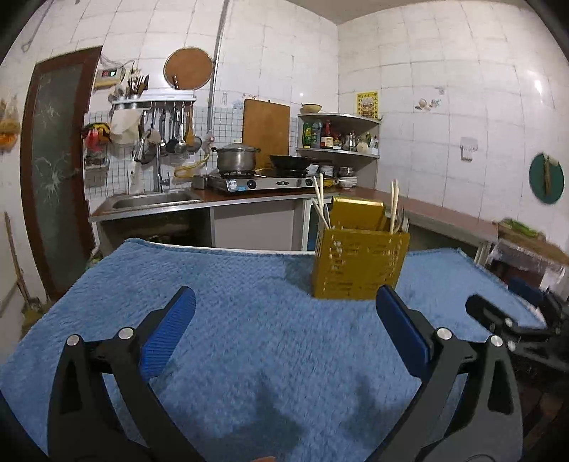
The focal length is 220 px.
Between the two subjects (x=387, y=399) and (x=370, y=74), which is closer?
(x=387, y=399)

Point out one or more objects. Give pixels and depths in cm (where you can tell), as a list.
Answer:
- sink (153, 201)
- yellow slotted utensil holder (359, 265): 33.8 cm
- L-shaped kitchen counter (445, 213)
- dark door (53, 171)
- blue fluffy towel (249, 320): 29.8 cm
- gas stove (263, 181): 121.8 cm

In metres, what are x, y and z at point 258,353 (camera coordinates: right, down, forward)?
(-0.032, 0.158, 0.239)

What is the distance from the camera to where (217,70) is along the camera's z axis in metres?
1.277

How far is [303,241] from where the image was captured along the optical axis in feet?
4.735

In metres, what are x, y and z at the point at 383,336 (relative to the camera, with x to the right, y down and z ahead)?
(0.145, 0.160, 0.267)

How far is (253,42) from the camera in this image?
4.358 feet

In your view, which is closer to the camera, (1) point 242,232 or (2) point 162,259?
(2) point 162,259

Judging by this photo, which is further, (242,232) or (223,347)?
(242,232)

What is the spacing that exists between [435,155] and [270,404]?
1.813 m

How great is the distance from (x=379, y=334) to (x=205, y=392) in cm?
24.4

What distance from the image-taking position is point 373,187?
1.881m

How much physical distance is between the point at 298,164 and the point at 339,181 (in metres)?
0.512

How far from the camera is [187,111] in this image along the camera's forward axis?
4.045 ft

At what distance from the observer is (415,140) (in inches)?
56.83

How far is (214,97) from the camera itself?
134.2cm

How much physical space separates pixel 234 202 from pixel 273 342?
0.878m

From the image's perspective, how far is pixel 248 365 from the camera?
0.220 meters
